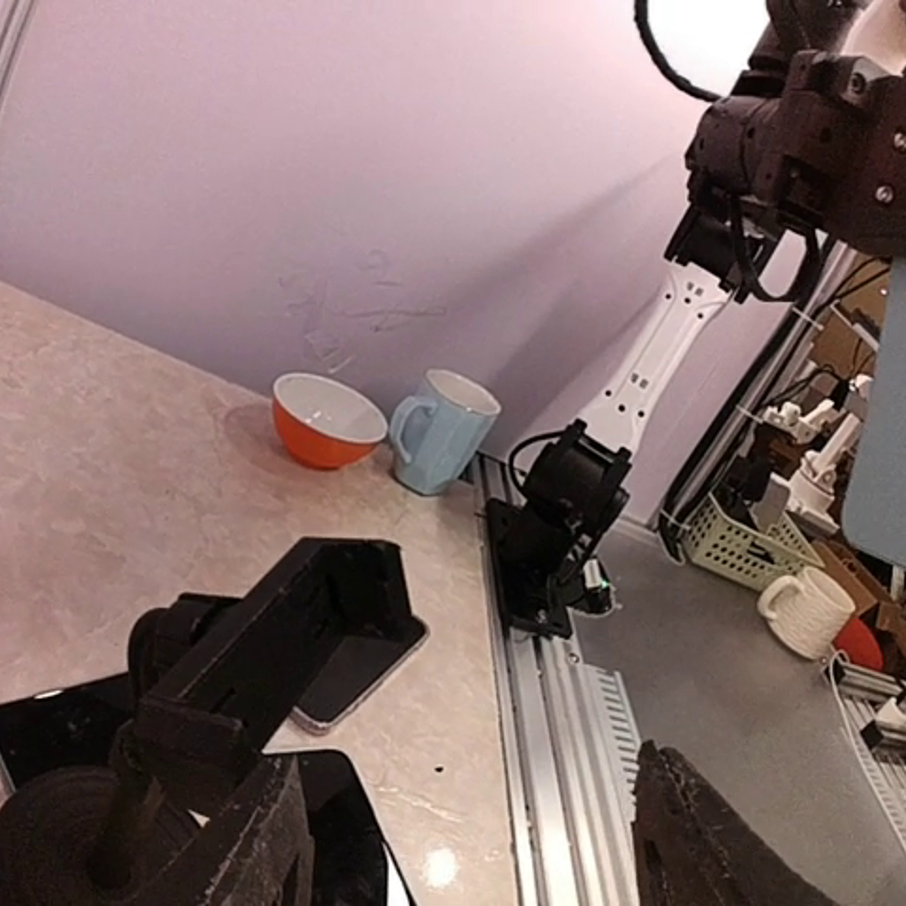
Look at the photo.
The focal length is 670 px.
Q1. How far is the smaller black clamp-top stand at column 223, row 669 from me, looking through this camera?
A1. About 11.8 centimeters.

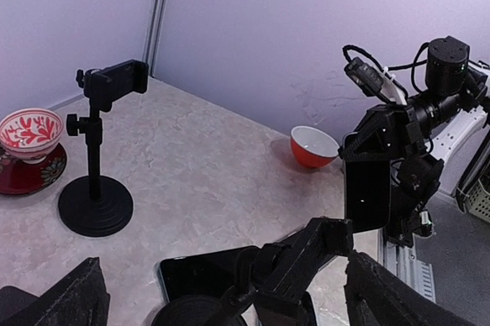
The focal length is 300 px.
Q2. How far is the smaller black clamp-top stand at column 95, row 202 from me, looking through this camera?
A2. About 38.3 centimeters.

